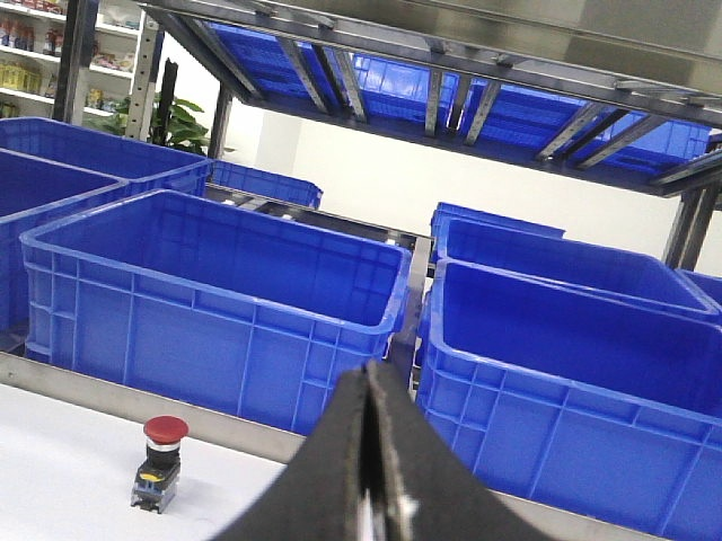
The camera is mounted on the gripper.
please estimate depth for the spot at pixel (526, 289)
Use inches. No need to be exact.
34 in

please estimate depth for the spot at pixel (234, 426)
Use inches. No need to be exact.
25 in

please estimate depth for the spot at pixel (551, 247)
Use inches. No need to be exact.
45 in

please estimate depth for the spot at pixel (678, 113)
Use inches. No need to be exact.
61 in

